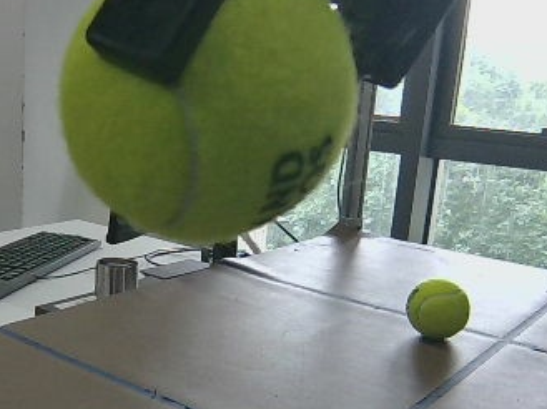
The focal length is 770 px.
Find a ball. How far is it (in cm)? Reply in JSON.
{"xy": [436, 306], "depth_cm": 83.5}
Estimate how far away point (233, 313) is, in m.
0.913
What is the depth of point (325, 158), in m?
0.235
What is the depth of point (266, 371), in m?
0.747
